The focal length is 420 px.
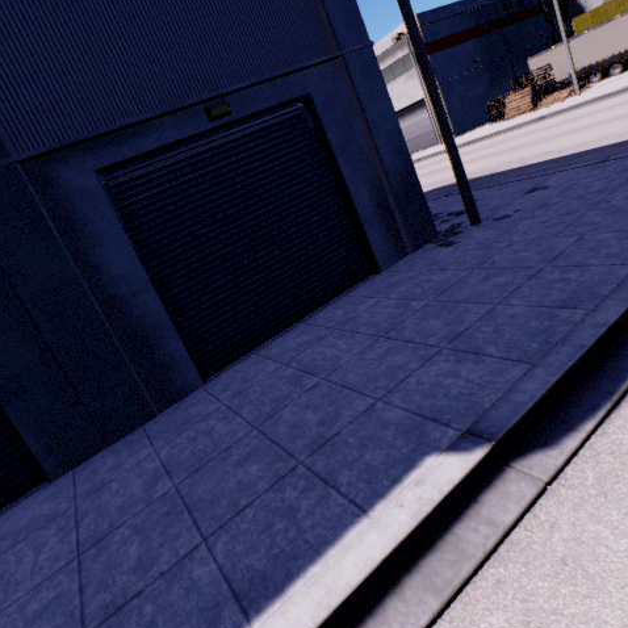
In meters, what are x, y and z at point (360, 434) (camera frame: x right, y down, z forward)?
(0.50, 1.34, 4.93)

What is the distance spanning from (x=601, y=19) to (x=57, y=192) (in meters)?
46.6

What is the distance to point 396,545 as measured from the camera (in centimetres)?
350

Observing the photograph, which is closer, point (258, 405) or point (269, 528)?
point (269, 528)

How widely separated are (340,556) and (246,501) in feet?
4.61

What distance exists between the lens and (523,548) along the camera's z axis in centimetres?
344

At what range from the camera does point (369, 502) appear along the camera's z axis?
399 centimetres

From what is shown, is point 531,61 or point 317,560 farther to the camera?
point 531,61

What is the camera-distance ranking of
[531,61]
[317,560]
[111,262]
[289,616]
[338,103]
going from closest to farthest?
[289,616] < [317,560] < [111,262] < [338,103] < [531,61]

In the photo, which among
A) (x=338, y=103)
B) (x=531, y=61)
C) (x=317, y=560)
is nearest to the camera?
(x=317, y=560)

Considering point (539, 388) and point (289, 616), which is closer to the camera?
point (289, 616)

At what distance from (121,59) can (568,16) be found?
56.9 meters

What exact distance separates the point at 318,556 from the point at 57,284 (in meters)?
5.69

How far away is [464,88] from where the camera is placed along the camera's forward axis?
39.2m

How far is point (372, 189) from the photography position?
10127mm

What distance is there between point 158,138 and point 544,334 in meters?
6.92

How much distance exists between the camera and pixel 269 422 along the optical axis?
590 cm

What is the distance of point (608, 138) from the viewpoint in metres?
14.8

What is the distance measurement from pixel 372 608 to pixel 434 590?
48 cm

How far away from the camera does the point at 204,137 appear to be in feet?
27.1

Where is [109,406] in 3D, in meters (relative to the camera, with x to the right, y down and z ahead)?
(-3.58, 1.60, 7.10)

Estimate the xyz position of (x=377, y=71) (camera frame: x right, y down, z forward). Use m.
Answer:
(1.46, -5.70, 9.71)

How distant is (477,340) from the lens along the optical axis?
5.80 meters
